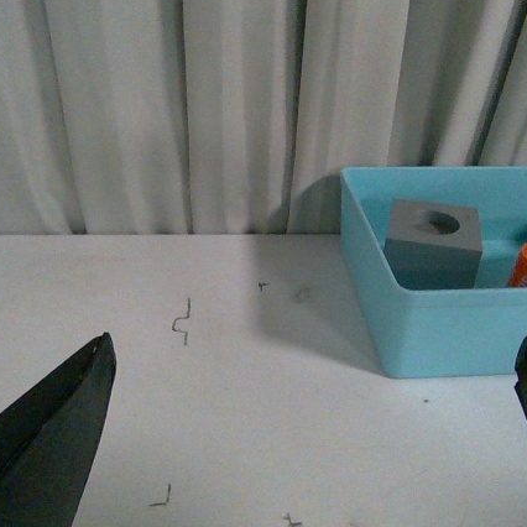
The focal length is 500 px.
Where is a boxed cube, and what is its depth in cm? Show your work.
Pixel: (432, 243)
Opposite edges: (386, 241), (481, 252)
Apparent size = sqrt((481 - 386)^2 + (252 - 241)^2) = 96 px
Physical size ≈ 8.6 cm
Distance = focal length * physical size / apparent size = 500 * 8.6 / 96 = 44.8 cm
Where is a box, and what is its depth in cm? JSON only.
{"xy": [427, 332], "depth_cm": 39.7}
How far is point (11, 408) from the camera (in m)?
0.076
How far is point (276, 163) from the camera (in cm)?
57.5
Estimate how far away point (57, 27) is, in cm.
47.8
